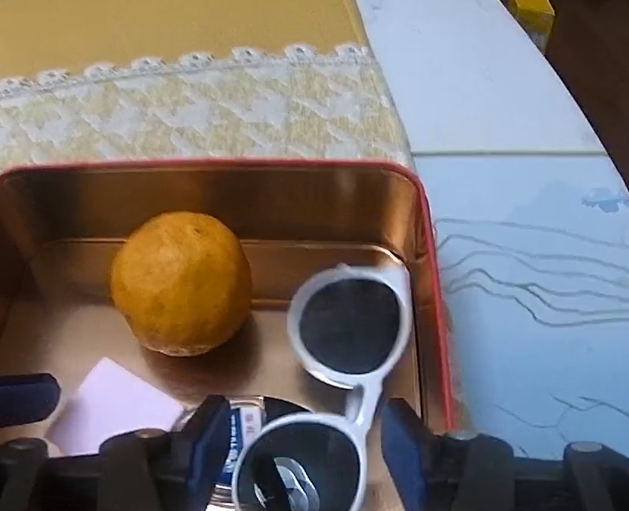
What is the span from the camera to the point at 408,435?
10.8 cm

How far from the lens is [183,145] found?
313 millimetres

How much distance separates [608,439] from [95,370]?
0.214 meters

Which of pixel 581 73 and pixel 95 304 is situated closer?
pixel 95 304

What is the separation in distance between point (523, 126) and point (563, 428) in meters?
0.193

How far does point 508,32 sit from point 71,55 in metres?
0.332

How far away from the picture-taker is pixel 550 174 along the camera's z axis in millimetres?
304

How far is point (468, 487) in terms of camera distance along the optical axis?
0.254ft

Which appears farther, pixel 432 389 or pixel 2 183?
pixel 2 183

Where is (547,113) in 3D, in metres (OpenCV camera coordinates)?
(0.151, -0.093, 0.339)

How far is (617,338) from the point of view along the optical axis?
0.787ft

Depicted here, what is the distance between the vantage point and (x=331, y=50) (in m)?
0.369

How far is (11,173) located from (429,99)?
0.244m

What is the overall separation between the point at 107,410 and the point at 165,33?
294mm

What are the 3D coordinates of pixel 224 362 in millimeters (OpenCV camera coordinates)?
(-36, 43, 225)

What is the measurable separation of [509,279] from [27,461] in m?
0.231

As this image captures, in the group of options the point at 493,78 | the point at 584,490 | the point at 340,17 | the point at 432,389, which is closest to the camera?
the point at 584,490

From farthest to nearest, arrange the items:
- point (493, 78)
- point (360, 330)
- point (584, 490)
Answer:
point (493, 78), point (360, 330), point (584, 490)

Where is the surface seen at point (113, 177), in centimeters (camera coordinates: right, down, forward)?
(-8.2, -3.2, 21.9)

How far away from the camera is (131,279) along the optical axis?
19.1cm

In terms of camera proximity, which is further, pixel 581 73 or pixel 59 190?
pixel 581 73

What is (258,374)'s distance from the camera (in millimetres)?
222

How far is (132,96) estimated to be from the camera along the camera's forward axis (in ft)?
1.124
